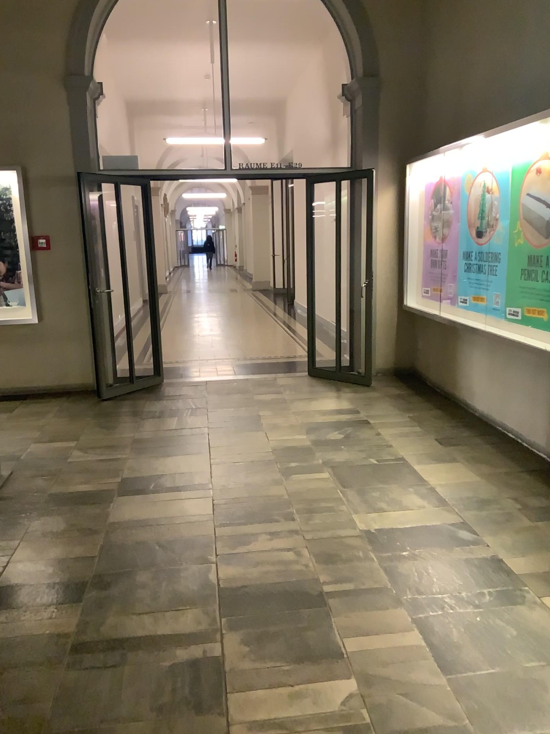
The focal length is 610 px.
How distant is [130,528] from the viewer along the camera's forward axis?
10.8 feet

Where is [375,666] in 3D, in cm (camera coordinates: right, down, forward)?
(36, 107, 221)

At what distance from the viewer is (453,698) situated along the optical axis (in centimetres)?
205

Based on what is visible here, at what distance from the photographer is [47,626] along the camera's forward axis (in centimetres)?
248

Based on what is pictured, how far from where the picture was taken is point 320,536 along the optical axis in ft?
10.4

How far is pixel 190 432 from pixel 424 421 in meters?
1.88

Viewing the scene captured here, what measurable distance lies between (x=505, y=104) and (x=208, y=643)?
3.95 m

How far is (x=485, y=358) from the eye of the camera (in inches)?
190

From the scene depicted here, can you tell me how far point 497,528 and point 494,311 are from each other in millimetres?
1951

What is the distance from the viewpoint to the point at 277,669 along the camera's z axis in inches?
86.7

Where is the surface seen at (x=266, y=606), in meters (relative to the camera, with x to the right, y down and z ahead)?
(-0.04, 1.00, 2.58)

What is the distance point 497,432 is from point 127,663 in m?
3.31

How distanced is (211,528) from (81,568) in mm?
691

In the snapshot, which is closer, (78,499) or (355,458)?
(78,499)

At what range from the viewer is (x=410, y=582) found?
8.94 ft

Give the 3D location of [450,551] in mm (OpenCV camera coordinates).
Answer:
(850, 890, 2982)

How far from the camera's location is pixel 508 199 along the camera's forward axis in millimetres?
4312

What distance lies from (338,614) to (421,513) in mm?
1055

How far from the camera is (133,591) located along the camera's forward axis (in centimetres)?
270
